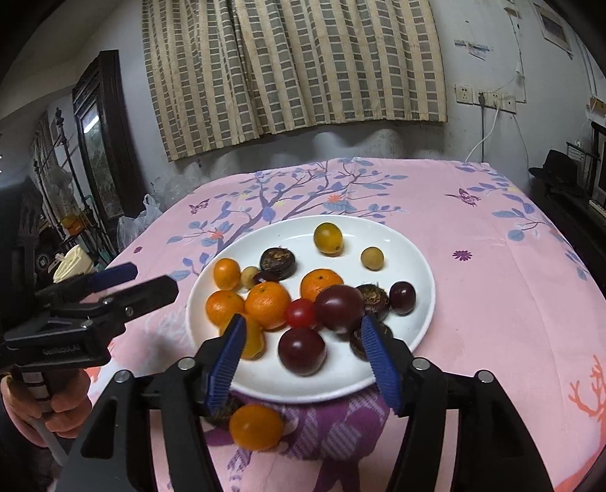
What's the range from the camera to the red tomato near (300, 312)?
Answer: 19.2 cm
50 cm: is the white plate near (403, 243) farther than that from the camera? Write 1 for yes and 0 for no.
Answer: 0
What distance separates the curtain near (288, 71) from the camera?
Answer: 75.0 cm
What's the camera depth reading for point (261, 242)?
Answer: 32.6 cm
